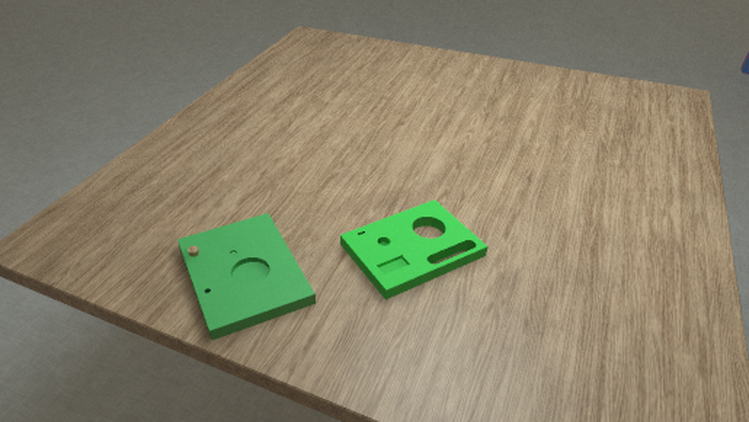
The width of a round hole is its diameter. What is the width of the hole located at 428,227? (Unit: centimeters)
4.9
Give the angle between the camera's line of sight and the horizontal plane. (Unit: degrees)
39
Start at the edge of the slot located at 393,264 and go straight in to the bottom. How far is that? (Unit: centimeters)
0.6
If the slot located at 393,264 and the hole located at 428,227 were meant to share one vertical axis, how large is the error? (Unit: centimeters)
9.6
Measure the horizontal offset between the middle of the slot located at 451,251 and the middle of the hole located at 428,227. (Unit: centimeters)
5.8
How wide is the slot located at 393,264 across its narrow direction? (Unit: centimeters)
2.0
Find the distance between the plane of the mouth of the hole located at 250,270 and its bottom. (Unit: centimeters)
0.9
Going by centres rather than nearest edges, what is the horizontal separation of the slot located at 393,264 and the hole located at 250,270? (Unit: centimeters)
19.2
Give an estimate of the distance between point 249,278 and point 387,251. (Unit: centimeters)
19.2
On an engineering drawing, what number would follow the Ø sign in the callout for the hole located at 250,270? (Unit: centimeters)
5.2
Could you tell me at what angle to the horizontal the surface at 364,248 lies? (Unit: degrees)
1
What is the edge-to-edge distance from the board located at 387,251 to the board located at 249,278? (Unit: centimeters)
7.6
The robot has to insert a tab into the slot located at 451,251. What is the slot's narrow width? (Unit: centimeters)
1.8
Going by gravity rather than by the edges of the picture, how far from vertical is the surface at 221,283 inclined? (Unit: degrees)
90
